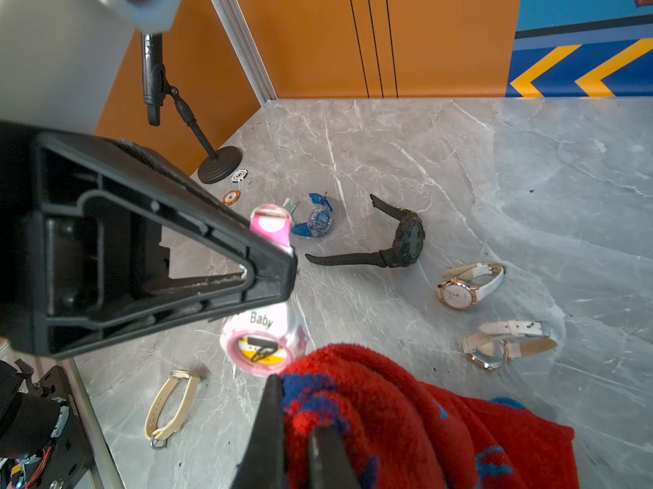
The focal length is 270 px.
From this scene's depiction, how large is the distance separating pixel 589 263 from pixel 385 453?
31.5cm

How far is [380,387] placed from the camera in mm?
90

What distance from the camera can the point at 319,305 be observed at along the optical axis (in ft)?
1.14

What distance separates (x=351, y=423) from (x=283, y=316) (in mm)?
38

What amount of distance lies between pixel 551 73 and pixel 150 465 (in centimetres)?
73.7

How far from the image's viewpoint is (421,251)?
348 mm

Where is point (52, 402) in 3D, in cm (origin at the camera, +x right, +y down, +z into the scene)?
(-37.1, 20.0, 35.1)

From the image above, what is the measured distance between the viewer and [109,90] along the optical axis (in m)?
0.10

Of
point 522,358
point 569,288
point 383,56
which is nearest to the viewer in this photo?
point 522,358

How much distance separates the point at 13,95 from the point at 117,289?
0.198 feet

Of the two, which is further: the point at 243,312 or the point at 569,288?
the point at 569,288

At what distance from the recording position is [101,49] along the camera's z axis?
0.09 meters

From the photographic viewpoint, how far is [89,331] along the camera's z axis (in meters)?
0.09

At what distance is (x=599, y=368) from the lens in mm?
237

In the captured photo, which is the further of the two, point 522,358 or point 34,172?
point 522,358

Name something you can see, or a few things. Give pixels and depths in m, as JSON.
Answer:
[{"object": "pink watch", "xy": [261, 346], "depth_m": 0.103}]

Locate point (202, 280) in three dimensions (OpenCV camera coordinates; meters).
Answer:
(-0.050, 0.014, 0.108)

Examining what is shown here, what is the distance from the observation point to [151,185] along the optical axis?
7.8 centimetres
